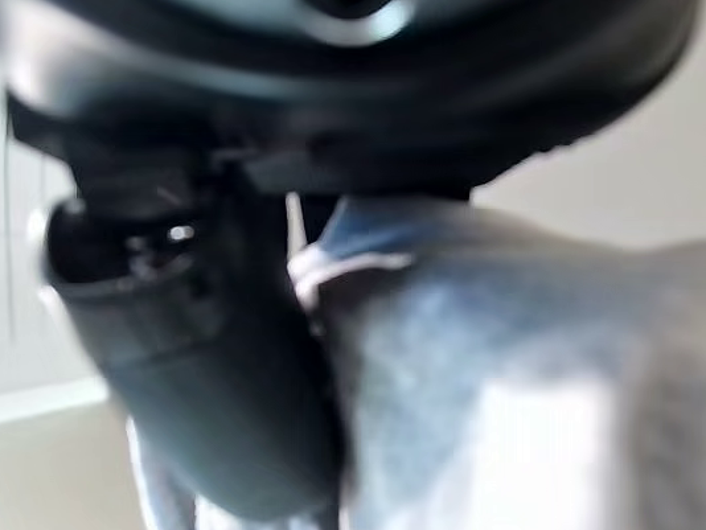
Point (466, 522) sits 2.6 in from the camera.
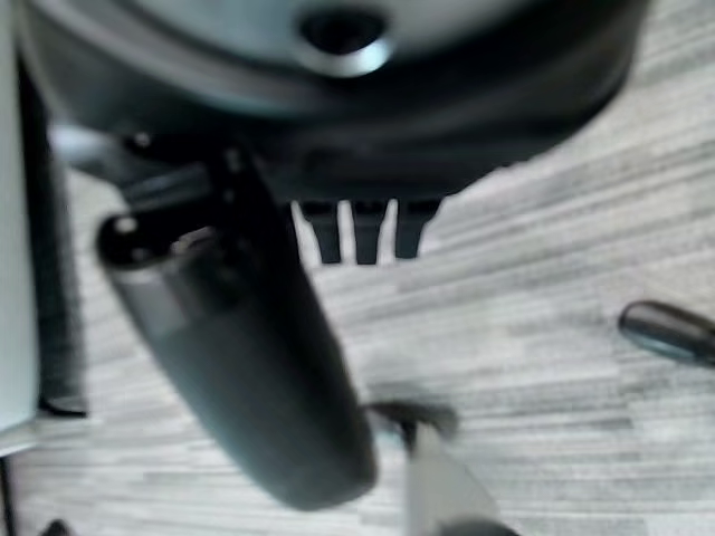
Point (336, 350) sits 3.6 in from the camera.
